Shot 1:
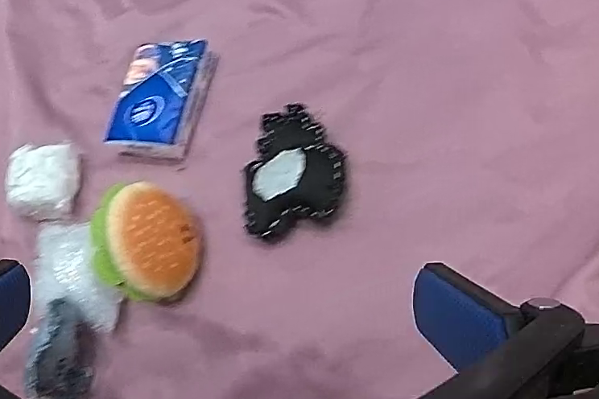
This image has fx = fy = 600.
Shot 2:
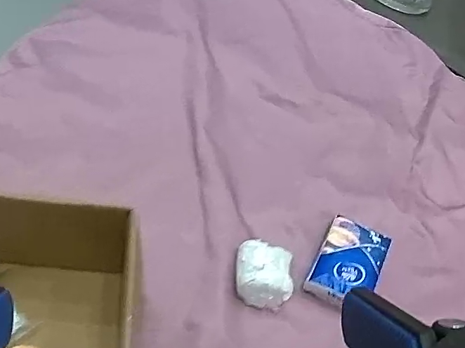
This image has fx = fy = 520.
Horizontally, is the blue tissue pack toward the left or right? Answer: right
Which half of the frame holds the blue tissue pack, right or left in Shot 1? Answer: left
